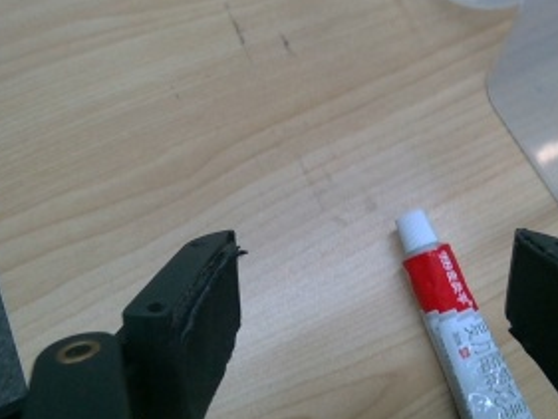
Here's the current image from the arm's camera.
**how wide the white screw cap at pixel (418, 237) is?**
Close to 0.015m.

